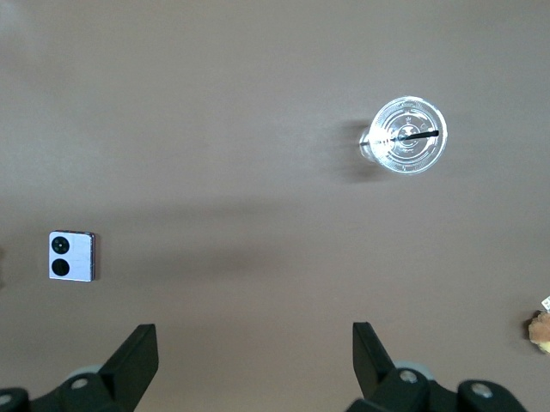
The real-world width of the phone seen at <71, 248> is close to 0.079 metres.
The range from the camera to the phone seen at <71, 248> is 0.571 metres.
